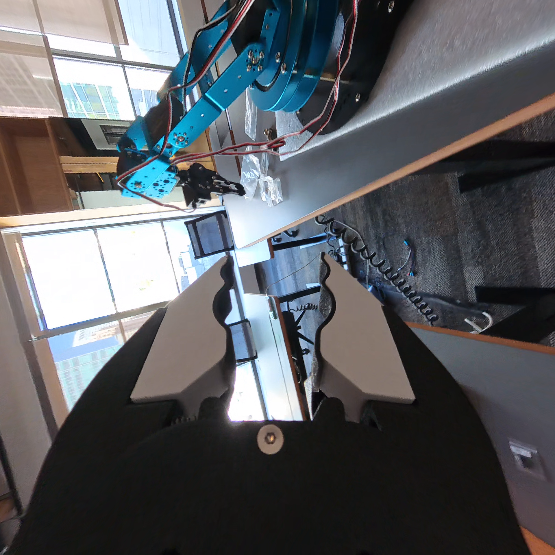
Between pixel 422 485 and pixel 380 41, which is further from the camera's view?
pixel 380 41

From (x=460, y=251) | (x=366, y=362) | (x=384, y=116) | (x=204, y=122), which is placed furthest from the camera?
(x=460, y=251)

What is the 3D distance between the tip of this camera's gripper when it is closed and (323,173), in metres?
0.194

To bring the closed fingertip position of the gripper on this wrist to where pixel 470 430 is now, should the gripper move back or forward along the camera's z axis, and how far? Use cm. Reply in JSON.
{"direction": "back", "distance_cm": 9.8}

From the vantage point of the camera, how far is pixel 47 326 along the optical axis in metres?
2.747

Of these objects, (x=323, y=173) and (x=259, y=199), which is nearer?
(x=323, y=173)

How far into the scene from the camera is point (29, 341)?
8.237 ft

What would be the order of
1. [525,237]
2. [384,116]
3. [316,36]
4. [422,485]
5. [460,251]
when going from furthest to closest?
1. [460,251]
2. [525,237]
3. [384,116]
4. [316,36]
5. [422,485]

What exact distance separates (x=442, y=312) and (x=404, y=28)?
1.370 m

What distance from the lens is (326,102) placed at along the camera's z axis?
0.248 m

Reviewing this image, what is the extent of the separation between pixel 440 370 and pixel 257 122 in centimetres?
47.6

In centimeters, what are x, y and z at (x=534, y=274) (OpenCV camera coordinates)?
(98.5, -1.1, 89.3)

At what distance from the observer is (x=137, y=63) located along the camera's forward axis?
324.0cm

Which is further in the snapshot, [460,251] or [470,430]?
[460,251]

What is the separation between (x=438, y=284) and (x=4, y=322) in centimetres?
385.5

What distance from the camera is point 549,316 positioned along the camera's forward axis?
0.693 metres

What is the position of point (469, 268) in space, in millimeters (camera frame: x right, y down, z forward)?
(896, -44, 1086)

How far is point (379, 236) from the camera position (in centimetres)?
150.4

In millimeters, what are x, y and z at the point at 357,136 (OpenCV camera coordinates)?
(81, -144, 238)

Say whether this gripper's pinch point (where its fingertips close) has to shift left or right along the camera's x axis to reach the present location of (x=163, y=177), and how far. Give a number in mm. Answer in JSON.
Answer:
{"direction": "left", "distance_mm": 150}

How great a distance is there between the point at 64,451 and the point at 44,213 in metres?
3.295

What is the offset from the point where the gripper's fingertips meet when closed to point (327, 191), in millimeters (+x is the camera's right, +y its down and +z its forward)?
(64, -95, 144)

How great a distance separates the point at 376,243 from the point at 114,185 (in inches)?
117.04

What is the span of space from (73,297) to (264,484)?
12.480 ft

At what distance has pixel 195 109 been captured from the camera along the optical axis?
22.1 cm

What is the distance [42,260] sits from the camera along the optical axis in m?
2.768

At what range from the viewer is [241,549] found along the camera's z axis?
37 millimetres
